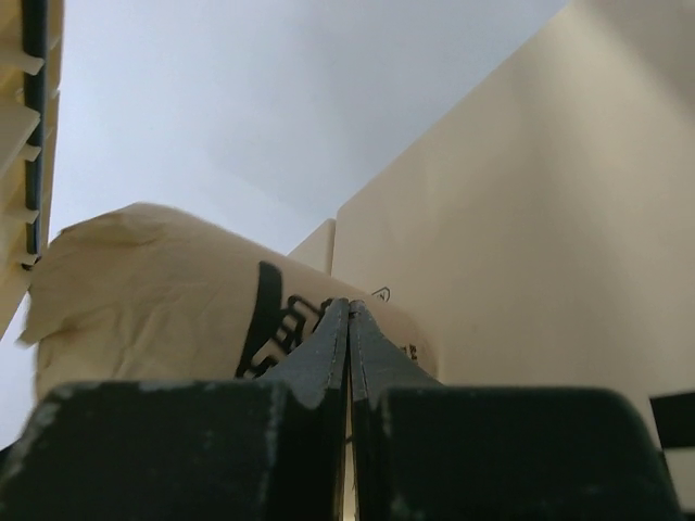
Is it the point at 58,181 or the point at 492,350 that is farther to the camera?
the point at 58,181

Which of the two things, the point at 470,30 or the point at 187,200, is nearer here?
the point at 470,30

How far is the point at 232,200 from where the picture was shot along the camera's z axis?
2.282 ft

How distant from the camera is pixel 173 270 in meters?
0.127

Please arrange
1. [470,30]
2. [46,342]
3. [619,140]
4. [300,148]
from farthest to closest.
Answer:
1. [300,148]
2. [470,30]
3. [619,140]
4. [46,342]

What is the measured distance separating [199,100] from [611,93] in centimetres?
53.6

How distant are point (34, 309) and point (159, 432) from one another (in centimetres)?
11.1

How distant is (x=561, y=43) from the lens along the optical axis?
0.582ft

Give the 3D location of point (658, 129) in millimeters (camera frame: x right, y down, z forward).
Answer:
(95, -42, 131)

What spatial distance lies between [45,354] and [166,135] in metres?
0.568

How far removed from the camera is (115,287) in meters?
0.117

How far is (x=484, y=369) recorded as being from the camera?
0.155 m

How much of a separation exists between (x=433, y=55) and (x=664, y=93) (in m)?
0.431

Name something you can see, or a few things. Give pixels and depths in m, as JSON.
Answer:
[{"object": "tan roll", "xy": [163, 293], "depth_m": 0.121}]

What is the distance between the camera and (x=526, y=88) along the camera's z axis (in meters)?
0.189

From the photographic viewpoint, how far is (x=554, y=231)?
0.152 meters

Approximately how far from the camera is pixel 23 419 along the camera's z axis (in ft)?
2.319

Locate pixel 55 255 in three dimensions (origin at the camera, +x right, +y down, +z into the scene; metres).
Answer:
(-0.088, -0.002, 0.125)
